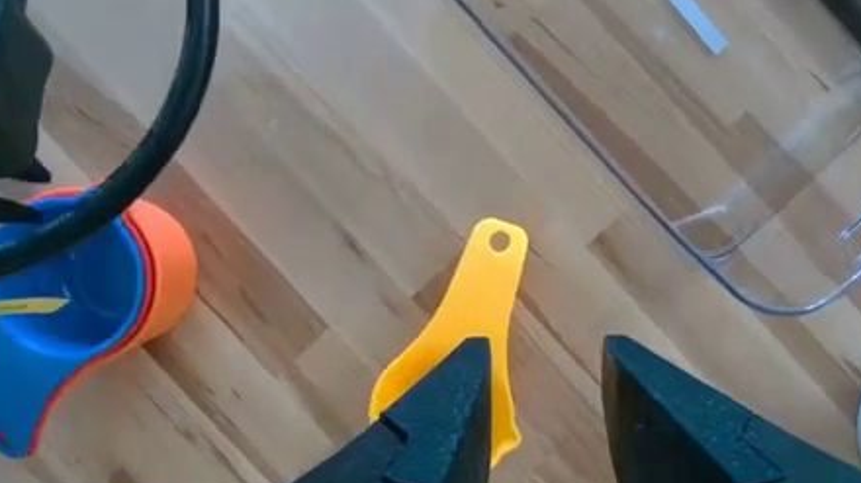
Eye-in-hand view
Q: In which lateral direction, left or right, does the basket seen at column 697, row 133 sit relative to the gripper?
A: right
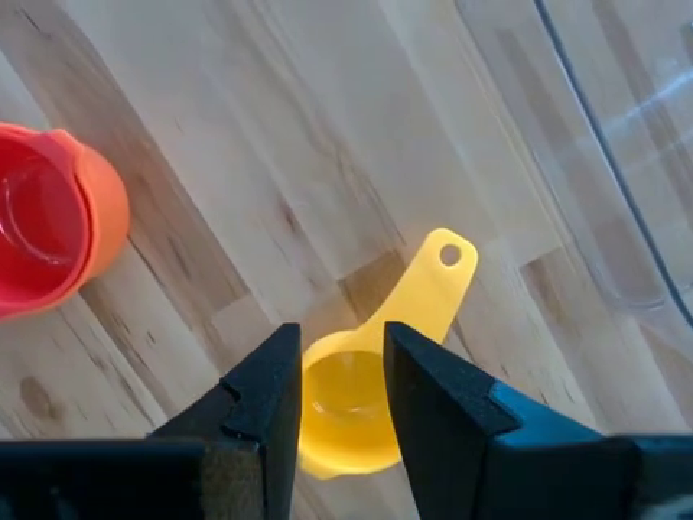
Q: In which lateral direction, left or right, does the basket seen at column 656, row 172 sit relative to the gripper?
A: right
